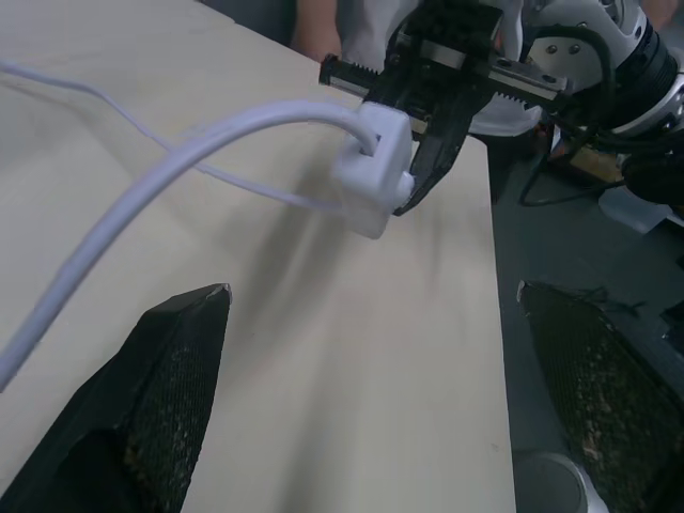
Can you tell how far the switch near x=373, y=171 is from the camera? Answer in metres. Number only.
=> 0.103
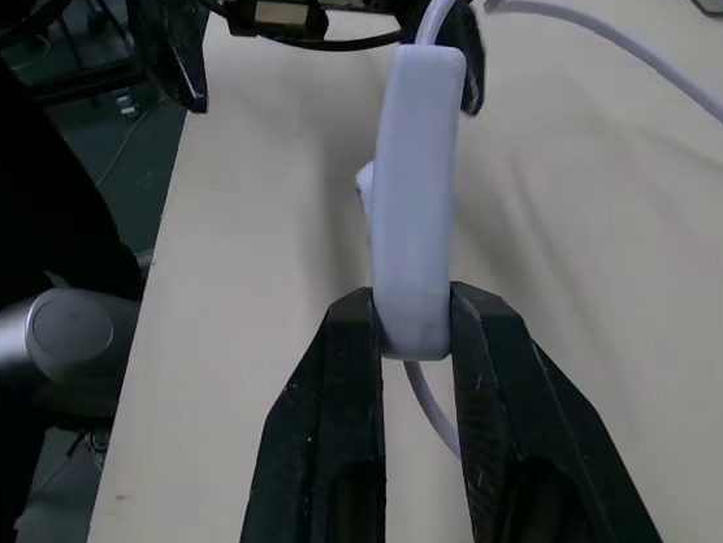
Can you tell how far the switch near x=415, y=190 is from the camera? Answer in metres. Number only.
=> 0.092
